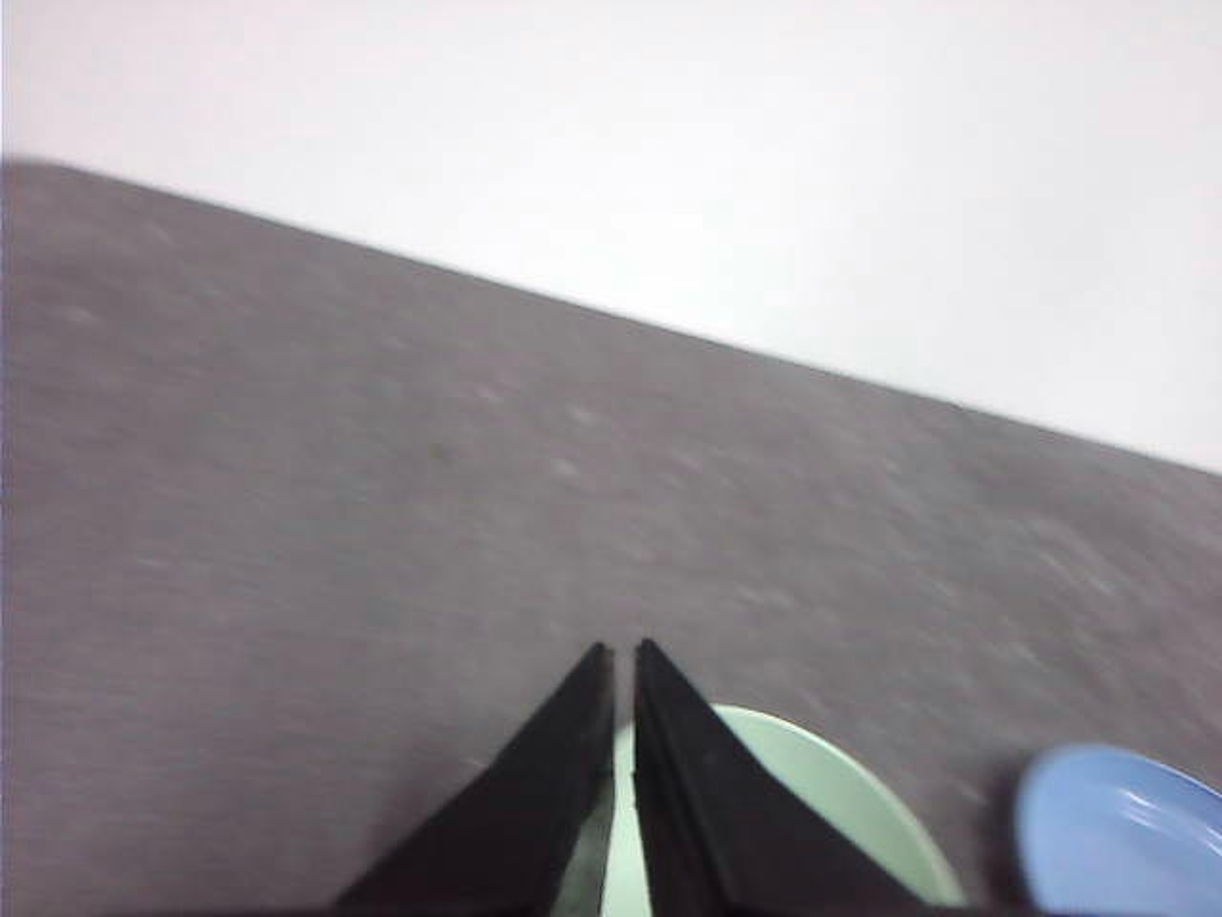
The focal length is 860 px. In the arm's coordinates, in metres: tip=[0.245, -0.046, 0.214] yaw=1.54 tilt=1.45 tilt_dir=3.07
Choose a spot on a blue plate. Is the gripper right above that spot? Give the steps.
Blue plate: pixel (1121, 837)
Spot straight below the gripper: below the image
Gap right in the image ≈ 0.314 m
Gap up in the image ≈ 0.194 m
Image right, in the arm's axes = (cos(yaw), sin(yaw)) = (cos(1.54), sin(1.54)) = (0.031, 1.000)
Image up, in the arm's axes = (-sin(yaw), cos(yaw)) = (-1.000, 0.031)
Move = gap right × image right + gap up × image up = 0.314 × (0.031, 1.000) + 0.194 × (-1.000, 0.031) = (-0.184, 0.320) m
Goal = tip + move = (0.245, -0.046) + (-0.184, 0.320) = (0.061, 0.274) m
Distance to move = √((-0.184)² + 0.320²) = 0.369 m
Lined up (within 0.02 m)? 0.369 ≥ 0.02, so no
